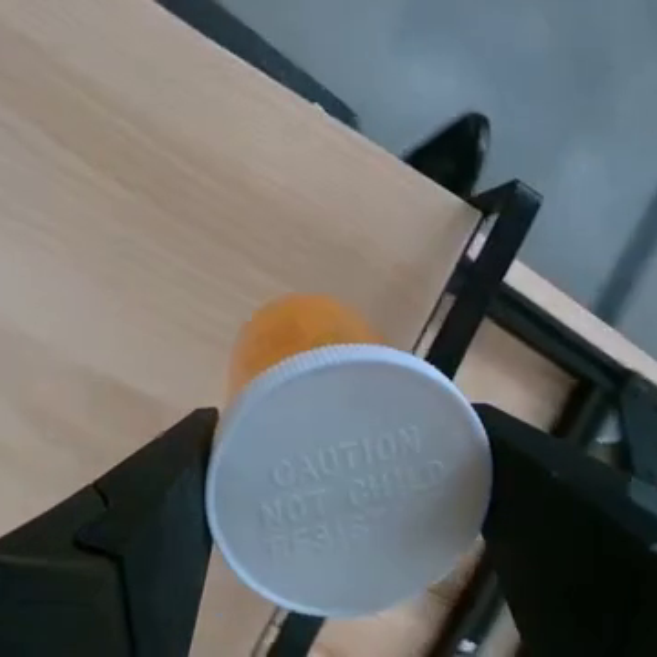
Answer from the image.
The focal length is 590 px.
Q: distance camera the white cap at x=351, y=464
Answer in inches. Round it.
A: 3
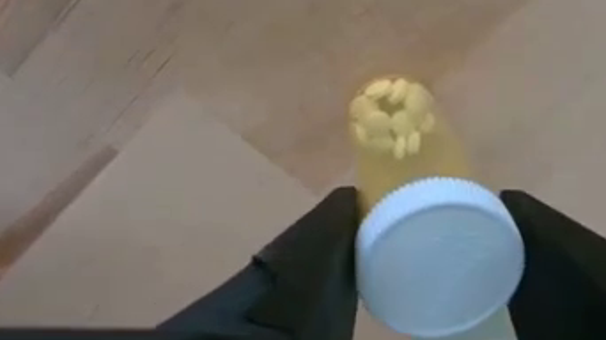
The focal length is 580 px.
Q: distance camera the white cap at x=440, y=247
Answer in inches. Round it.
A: 3
